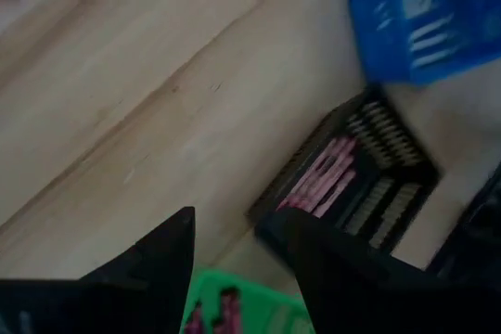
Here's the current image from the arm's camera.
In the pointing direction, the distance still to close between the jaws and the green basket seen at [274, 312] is 110 mm.
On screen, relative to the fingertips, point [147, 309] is lower.
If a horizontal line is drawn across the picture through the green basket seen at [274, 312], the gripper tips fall above it.
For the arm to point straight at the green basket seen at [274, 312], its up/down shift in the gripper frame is 154 mm down.
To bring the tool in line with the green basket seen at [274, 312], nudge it right.
